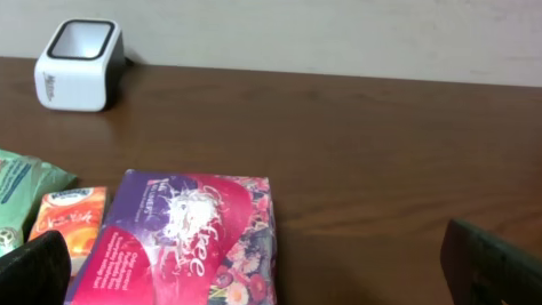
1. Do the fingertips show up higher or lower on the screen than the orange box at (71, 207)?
In the shot, the fingertips appear lower than the orange box at (71, 207).
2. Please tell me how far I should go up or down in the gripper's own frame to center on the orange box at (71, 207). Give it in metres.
Go 0.108 m down.
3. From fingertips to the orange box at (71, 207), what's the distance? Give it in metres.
Around 0.240 m, I'd say.
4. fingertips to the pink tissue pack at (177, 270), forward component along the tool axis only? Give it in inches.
3.5 in in the pointing direction.
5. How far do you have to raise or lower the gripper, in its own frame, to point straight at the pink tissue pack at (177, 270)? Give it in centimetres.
It's 9.5 cm down.
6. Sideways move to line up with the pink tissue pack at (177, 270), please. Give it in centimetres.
Just about 4.1 cm to the left.
